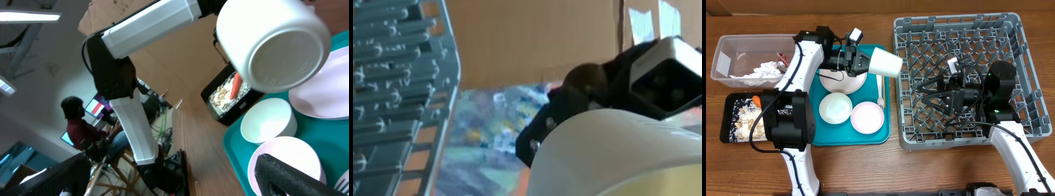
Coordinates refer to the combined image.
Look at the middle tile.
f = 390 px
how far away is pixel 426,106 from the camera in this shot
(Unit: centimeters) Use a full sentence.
Pixel 426,106 sits 56.6 centimeters from the camera.
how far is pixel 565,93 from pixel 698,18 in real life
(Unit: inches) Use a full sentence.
Pixel 698,18 and pixel 565,93 sit about 31.6 inches from each other.
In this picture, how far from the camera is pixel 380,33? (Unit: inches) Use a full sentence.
Pixel 380,33 lies at roughly 16.6 inches from the camera.
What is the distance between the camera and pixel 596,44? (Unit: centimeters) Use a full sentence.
Seen from the camera, pixel 596,44 lies at a depth of 97.0 centimeters.
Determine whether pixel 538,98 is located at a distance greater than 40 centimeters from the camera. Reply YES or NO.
YES
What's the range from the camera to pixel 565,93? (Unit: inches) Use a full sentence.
From the lens, pixel 565,93 is about 10.8 inches away.
